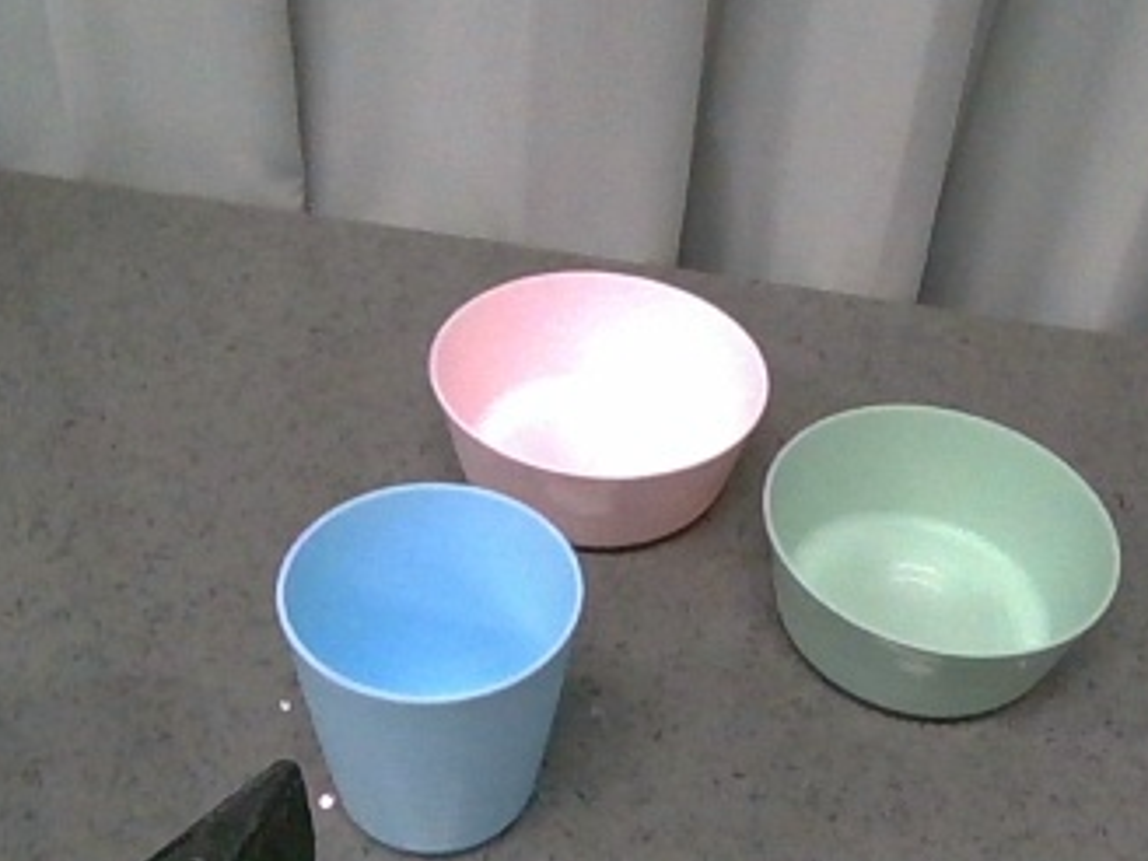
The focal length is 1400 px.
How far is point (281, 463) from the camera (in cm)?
50.3
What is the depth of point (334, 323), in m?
0.571
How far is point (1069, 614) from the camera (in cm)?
46.4
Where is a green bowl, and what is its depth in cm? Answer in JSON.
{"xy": [943, 551], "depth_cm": 50.9}
